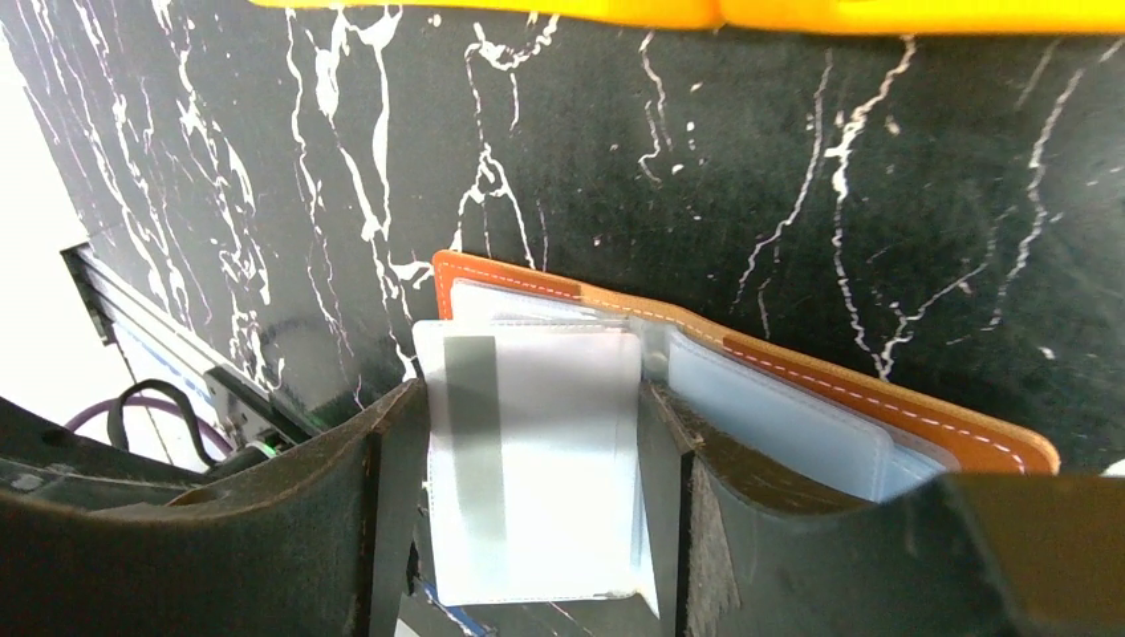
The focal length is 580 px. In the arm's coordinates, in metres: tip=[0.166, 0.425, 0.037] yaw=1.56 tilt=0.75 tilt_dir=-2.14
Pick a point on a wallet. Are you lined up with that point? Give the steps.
Wallet: pixel (544, 345)
Spot straight below the gripper: (533, 392)
Gap right in the picture ≈ 0.003 m
Gap up in the picture ≈ 0.015 m
Picture right, in the arm's axes = (cos(yaw), sin(yaw)) = (cos(1.56), sin(1.56)) = (0.011, 1.000)
Picture up, in the arm's axes = (-sin(yaw), cos(yaw)) = (-1.000, 0.011)
Move = gap right × picture right + gap up × picture up = 0.003 × (0.011, 1.000) + 0.015 × (-1.000, 0.011) = (-0.015, 0.003) m
Goal = tip + move = (0.166, 0.425) + (-0.015, 0.003) = (0.151, 0.428) m
Length of the move = √((-0.015)² + 0.003²) = 0.015 m
Lined up (within 0.02 m)? 0.015 < 0.02, so yes
